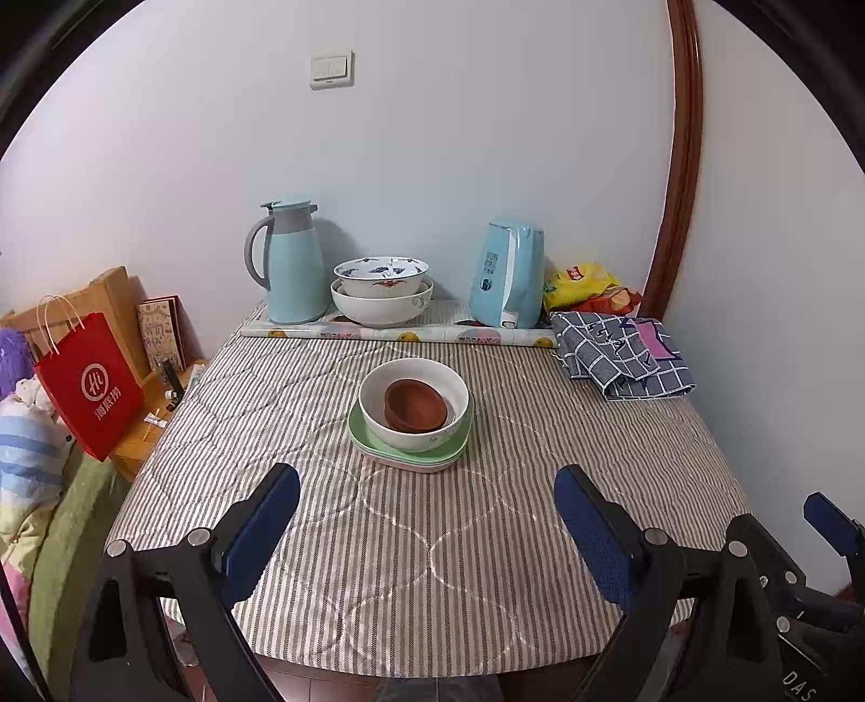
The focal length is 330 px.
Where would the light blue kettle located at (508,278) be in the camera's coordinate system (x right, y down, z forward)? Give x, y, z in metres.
[0.144, -0.172, 0.558]
